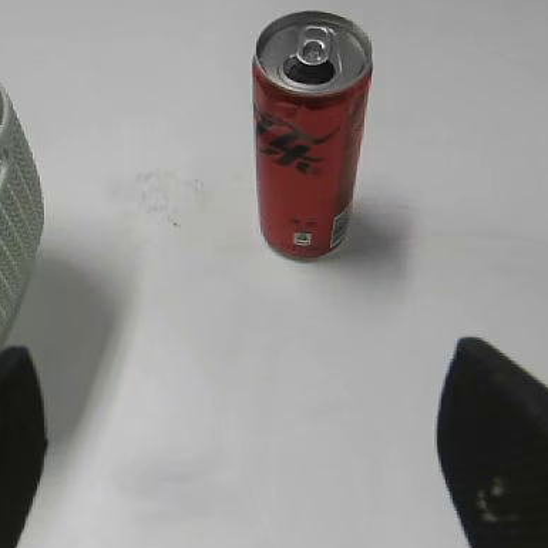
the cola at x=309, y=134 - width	4.9cm
